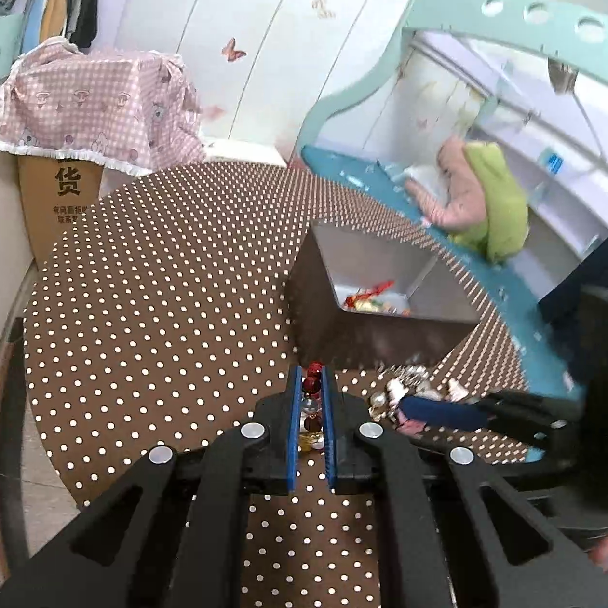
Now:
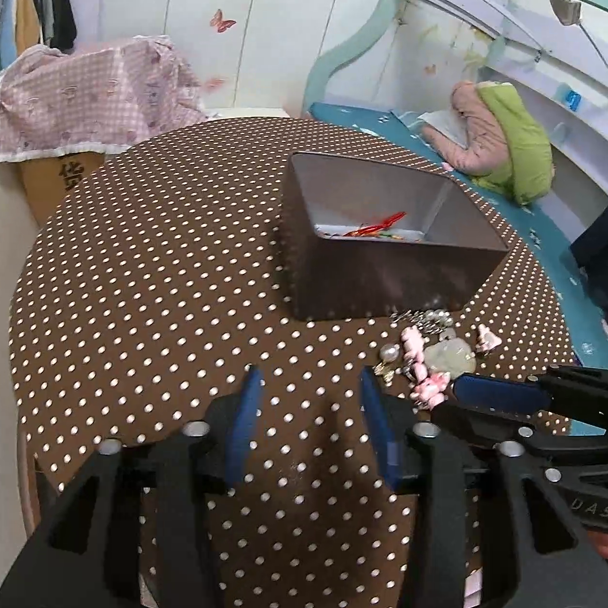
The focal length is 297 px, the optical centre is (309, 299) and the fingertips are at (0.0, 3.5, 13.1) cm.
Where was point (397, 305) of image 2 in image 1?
[384, 361]
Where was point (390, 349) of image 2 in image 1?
[378, 397]
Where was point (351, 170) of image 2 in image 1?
[358, 243]
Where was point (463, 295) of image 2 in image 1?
[438, 354]
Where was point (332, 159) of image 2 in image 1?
[345, 232]
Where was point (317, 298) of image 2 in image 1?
[322, 351]
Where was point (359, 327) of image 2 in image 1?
[353, 377]
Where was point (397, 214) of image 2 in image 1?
[387, 282]
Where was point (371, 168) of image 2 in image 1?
[375, 242]
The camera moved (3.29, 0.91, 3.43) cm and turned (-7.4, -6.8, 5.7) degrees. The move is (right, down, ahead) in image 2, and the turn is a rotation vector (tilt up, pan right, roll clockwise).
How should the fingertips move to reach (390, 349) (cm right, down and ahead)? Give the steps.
In image 1: (378, 397)
Lens distortion: too large to triangulate
Depth ≈ 17.4 cm
Right of the camera ≈ 4.9 cm
Down from the camera ≈ 3.1 cm
Offset = (right, down, depth) − fingertips = (4.9, 3.1, 17.4) − (0.0, 3.5, 13.1) = (4.9, -0.4, 4.3) cm
Is that point where the fingertips would close? no
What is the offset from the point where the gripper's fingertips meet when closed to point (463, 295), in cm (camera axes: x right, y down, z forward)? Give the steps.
In image 1: (438, 354)
Lens distortion: too large to triangulate
Depth ≈ 19.9 cm
Right of the camera ≈ 11.3 cm
Down from the camera ≈ -0.3 cm
Offset = (right, down, depth) − fingertips = (11.3, -0.3, 19.9) − (0.0, 3.5, 13.1) = (11.3, -3.8, 6.8) cm
Is that point where the fingertips would close? no
